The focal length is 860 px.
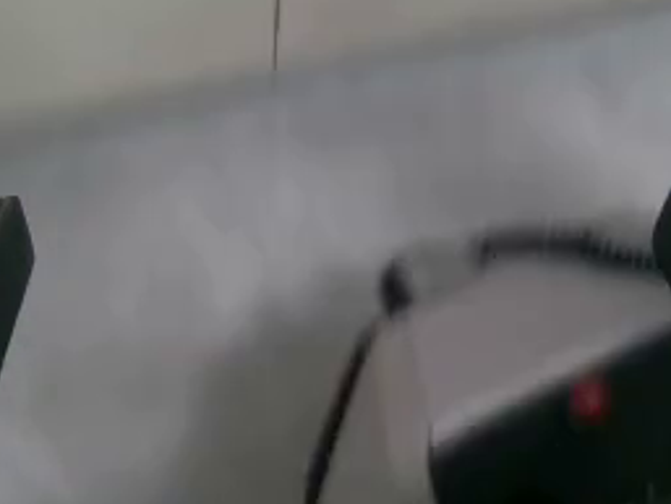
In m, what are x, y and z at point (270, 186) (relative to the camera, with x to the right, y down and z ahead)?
(-0.075, -0.073, 0.936)

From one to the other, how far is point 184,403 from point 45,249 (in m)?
0.223

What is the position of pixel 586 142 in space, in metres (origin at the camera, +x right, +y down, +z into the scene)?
(0.294, -0.130, 1.016)

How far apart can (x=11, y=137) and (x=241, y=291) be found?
311mm

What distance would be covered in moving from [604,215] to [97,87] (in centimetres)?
58.9

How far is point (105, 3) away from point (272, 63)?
23.7cm

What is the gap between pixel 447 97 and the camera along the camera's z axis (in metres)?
1.013

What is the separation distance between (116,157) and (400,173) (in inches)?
12.62

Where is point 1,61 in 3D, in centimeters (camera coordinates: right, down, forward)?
(-32.2, -18.3, 79.0)

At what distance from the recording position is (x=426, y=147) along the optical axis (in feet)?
3.228

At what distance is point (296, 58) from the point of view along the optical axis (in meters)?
0.966

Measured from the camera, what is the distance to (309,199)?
93.7 cm

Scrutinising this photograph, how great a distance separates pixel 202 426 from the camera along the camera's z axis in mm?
829

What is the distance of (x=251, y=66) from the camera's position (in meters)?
0.952

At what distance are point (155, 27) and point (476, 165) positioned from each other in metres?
0.395

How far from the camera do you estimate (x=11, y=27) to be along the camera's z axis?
2.482 feet

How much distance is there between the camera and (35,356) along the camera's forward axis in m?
0.831

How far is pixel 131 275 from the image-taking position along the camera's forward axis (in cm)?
87.8
